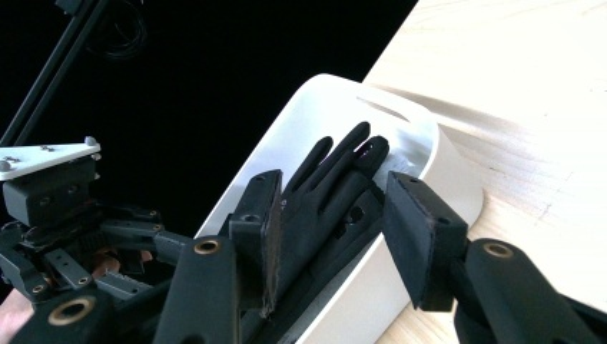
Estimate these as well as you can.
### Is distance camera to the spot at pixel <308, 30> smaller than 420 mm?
No.

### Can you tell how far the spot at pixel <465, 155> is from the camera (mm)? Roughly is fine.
It's 265 mm away.

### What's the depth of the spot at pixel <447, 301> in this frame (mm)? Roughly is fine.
I'd say 76 mm.

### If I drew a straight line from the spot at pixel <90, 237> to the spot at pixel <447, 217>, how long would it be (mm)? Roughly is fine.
Straight line: 257 mm.

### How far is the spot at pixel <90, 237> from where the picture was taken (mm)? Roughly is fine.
The camera is 236 mm from the spot at pixel <90, 237>.

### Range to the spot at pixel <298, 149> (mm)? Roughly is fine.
The depth is 352 mm.

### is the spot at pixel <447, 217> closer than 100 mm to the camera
Yes.

